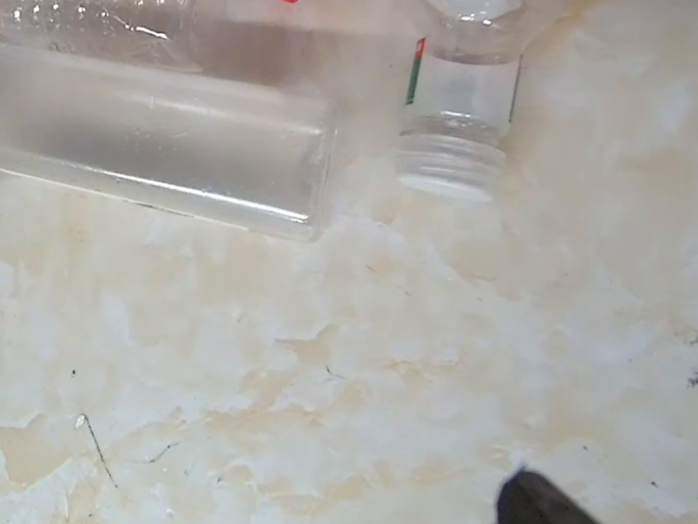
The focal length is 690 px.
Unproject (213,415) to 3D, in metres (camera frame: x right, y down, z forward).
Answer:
(-0.065, 0.066, 0.330)

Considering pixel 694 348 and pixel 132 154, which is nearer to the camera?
pixel 132 154

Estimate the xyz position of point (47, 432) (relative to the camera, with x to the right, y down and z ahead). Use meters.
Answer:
(-0.149, 0.080, 0.332)

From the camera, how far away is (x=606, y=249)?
32.8 cm

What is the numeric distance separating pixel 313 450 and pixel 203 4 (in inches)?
8.08

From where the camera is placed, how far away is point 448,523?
1.075 ft

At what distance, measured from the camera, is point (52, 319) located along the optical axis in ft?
1.09

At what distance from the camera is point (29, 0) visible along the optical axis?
1.016ft

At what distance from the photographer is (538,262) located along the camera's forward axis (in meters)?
0.33

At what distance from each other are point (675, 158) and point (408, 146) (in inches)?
4.42

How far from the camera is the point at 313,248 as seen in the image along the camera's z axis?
1.084 ft

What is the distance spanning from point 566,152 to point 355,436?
0.15 metres

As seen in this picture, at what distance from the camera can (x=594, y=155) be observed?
32.9 centimetres

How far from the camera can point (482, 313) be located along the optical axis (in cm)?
32.9

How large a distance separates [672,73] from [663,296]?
8.8 cm

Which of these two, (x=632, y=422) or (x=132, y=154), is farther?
(x=632, y=422)
